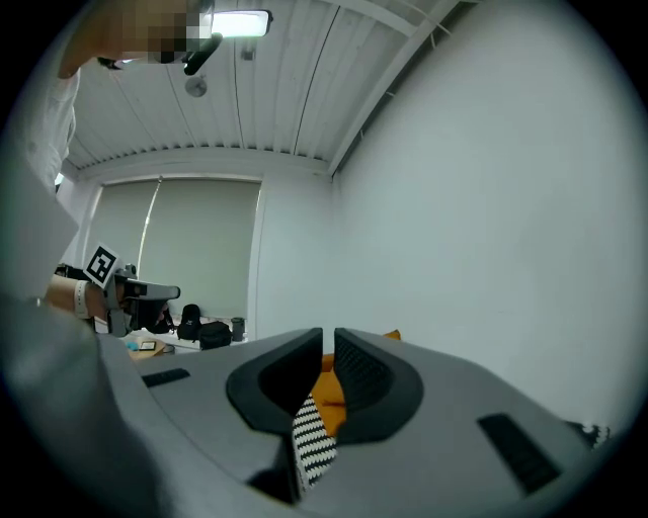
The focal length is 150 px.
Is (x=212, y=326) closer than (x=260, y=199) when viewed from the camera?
Yes

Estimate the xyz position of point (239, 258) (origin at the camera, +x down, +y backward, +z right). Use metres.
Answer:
(0.032, -1.763, -1.143)

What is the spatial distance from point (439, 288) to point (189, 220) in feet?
8.930

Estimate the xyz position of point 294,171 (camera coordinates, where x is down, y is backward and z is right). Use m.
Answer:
(-1.243, -2.059, -0.534)

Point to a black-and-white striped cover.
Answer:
(312, 444)

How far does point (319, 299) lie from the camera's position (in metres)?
1.821

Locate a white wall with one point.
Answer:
(485,223)

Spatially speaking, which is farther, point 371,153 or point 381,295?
point 371,153

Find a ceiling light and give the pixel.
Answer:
(241,23)

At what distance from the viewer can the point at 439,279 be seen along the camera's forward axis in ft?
2.186

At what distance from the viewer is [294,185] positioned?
2.017m

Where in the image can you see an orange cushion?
(328, 389)

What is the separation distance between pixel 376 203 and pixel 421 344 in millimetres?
1087

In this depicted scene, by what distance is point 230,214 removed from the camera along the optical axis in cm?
181.6

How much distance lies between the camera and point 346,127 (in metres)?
1.530

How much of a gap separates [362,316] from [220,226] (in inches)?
79.70

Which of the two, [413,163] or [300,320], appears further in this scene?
[300,320]

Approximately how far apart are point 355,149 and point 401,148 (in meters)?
0.929

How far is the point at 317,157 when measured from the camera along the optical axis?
208.0 cm

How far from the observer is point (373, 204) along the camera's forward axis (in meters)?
1.290

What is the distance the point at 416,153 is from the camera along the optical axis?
812 mm
